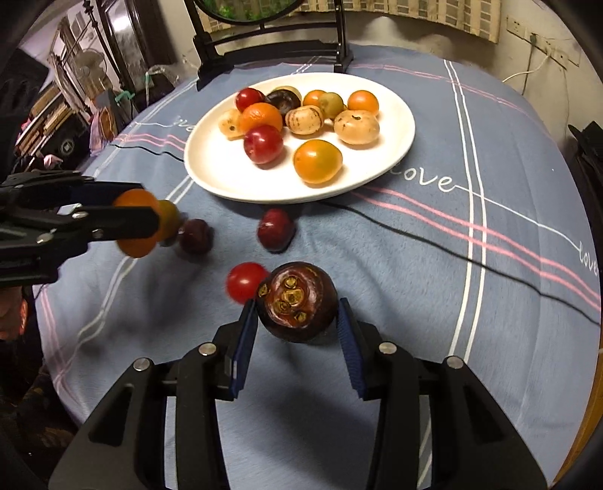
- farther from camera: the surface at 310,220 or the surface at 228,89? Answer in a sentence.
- Looking at the surface at 310,220 and the surface at 228,89, the one further back is the surface at 228,89.
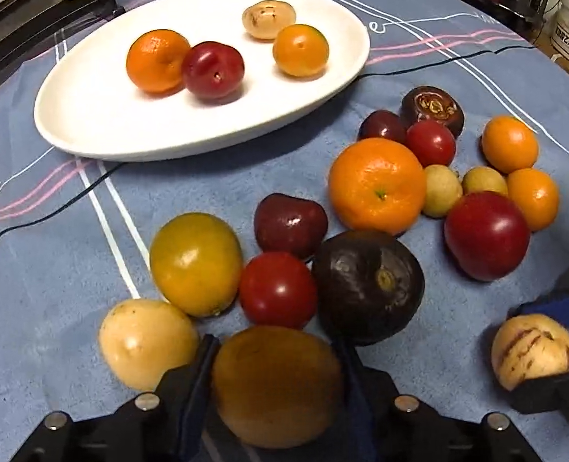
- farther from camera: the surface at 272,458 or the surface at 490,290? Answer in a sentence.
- Looking at the surface at 272,458 and the surface at 490,290, the one further back is the surface at 490,290.
